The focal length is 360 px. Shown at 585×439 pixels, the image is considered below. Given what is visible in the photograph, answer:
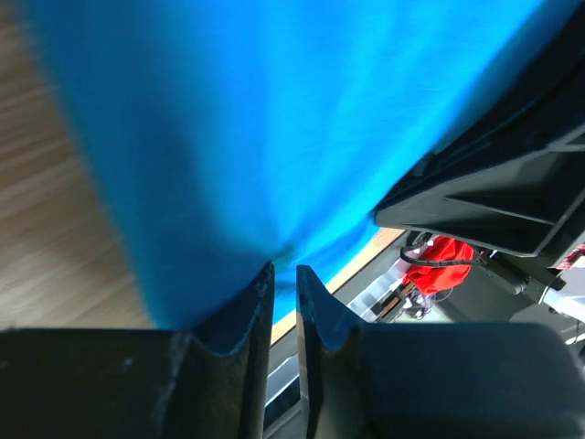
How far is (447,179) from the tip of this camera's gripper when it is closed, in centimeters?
8.4

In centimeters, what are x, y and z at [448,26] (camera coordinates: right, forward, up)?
(4.8, 10.9, 6.0)

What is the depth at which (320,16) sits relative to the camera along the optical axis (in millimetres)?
74

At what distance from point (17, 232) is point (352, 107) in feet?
0.29

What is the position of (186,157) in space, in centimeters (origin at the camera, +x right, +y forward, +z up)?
(-2.3, 7.7, 1.4)

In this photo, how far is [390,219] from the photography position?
188mm

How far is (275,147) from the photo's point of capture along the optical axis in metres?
0.10

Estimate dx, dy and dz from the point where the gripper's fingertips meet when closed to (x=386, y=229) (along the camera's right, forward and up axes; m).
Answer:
(0.082, 0.156, 0.012)

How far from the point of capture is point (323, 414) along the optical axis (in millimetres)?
61

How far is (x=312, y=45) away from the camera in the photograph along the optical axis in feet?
0.26

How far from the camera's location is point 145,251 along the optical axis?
8.9cm

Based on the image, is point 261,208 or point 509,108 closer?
point 261,208

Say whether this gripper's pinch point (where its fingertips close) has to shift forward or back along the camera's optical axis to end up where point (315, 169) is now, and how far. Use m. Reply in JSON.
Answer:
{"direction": "back", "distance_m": 0.030}

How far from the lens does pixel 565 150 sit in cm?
13.6

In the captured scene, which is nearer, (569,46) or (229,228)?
(229,228)

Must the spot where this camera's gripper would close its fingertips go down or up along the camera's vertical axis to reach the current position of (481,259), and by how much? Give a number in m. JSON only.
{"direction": "down", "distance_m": 0.028}

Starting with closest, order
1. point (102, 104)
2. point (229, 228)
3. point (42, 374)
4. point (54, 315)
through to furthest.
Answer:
1. point (42, 374)
2. point (102, 104)
3. point (54, 315)
4. point (229, 228)

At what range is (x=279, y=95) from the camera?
83 millimetres

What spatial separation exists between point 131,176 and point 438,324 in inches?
2.36

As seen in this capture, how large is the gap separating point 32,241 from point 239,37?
52 millimetres

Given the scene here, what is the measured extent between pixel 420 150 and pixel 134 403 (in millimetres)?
160

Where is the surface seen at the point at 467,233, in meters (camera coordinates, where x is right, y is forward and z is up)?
(0.090, 0.185, -0.006)

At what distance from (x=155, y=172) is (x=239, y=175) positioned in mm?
25

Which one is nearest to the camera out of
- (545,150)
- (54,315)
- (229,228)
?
(54,315)

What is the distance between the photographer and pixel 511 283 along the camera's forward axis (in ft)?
1.33

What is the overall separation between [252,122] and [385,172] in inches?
3.57

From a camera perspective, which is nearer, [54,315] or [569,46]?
[54,315]
